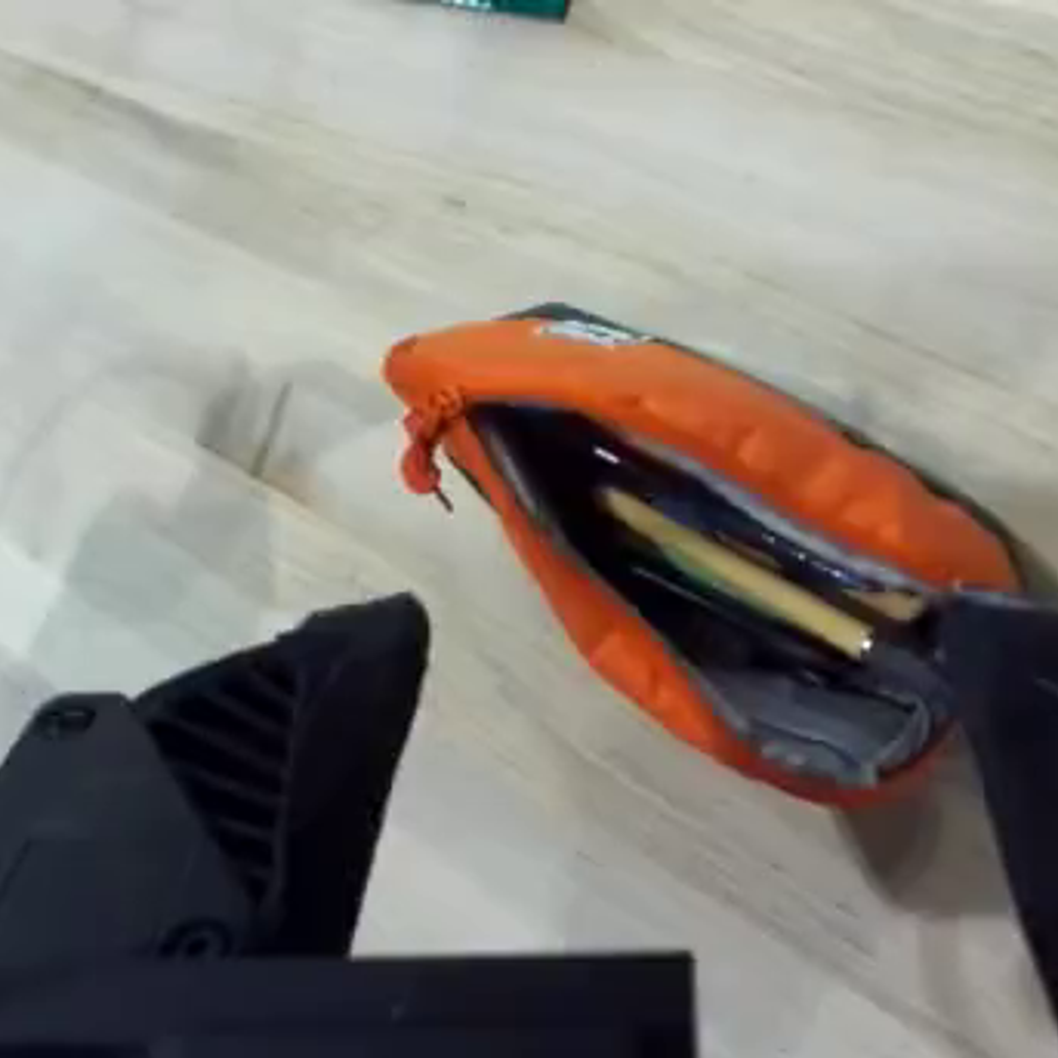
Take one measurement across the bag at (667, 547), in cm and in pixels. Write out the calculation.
Actual size ≈ 9.7 cm
Endpoints: (596, 672), (761, 382)
Size in pixels = sqrt((761 - 596)^2 + (672 - 382)^2) = 334 px
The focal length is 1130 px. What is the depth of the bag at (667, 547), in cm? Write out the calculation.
Distance from the camera = focal length * actual size / size in pixels = 1130 * 9.7 / 334 = 32.8 cm
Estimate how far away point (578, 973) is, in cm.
11.0
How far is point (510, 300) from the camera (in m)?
0.460
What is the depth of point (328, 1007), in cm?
10.8
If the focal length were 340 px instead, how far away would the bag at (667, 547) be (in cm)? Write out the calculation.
Distance from the camera = focal length * actual size / size in pixels = 340 * 9.7 / 334 = 9.9 cm
